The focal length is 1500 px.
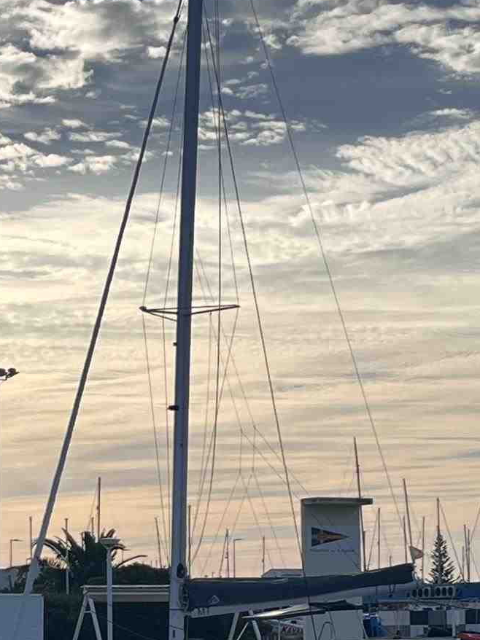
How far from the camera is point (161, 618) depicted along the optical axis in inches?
2221

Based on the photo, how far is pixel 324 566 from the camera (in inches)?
1611

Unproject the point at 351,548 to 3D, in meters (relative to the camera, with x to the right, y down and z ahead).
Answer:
(3.12, 6.37, 41.49)

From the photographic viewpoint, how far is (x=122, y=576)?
62648 millimetres

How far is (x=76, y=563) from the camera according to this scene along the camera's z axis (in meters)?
64.0

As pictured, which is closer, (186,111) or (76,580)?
(186,111)

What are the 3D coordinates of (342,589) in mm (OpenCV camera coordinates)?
(2090, 5489, 30311)

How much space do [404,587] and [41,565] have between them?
4034 cm

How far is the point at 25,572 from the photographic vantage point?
248ft

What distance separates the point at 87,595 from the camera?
37922mm

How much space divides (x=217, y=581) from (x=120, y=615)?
26672 millimetres

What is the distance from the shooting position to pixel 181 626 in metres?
30.2

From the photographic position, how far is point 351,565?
1634 inches

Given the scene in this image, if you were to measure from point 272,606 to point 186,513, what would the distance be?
8.42 ft

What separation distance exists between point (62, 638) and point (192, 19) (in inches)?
1134

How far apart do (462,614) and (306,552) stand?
30787mm

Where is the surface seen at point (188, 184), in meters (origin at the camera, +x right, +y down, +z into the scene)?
(-1.10, -2.90, 32.13)

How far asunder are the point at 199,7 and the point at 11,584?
40.1 metres

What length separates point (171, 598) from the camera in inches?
1188

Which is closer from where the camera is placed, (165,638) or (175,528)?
(175,528)

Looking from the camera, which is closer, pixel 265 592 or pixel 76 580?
pixel 265 592
